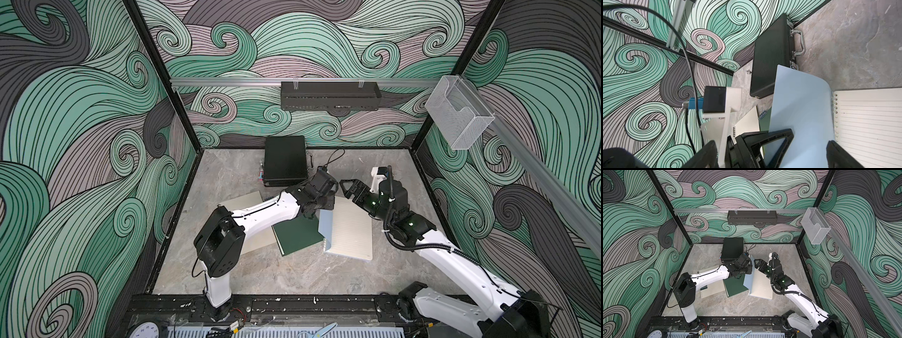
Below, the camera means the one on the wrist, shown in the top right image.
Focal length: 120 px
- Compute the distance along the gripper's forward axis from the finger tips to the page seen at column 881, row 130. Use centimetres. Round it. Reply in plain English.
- 10cm from the fingertips.
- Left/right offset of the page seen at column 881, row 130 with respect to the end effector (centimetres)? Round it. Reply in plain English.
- Maybe 21cm right.
